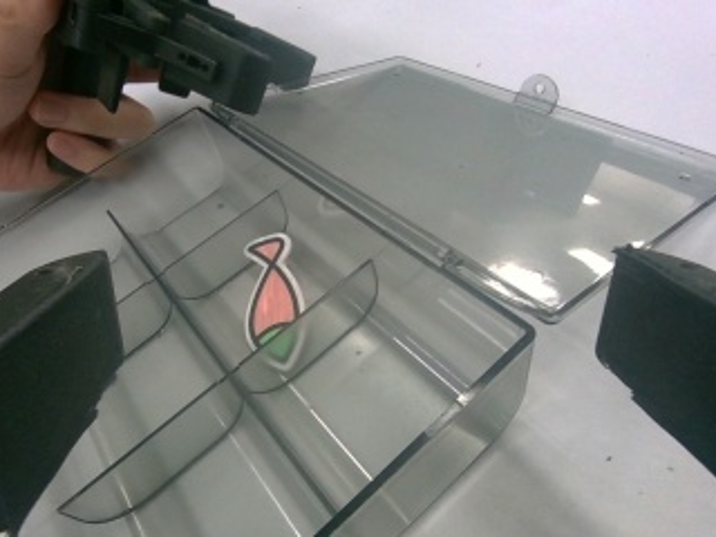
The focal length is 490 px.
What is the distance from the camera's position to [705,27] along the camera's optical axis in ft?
0.82

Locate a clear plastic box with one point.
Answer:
(321, 370)

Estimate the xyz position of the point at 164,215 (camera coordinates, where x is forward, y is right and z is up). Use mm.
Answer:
(232, -95, 26)

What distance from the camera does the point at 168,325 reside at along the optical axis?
19.3 cm

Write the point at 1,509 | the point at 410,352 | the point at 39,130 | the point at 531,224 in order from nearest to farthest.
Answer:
1. the point at 1,509
2. the point at 410,352
3. the point at 531,224
4. the point at 39,130

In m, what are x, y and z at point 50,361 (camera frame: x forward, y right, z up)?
(0.065, -0.043, -0.013)

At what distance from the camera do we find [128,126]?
0.788ft

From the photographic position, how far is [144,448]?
0.449ft

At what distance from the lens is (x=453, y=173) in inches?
8.66

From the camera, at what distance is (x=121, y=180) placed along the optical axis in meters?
0.21

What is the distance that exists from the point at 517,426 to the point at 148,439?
0.352ft

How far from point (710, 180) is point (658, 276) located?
6.13 inches

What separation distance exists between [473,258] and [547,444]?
2.79 inches

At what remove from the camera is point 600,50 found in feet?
0.84

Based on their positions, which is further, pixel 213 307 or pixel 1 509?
pixel 213 307

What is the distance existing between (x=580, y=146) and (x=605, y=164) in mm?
15

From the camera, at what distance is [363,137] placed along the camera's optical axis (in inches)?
9.87

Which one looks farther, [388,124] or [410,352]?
[388,124]
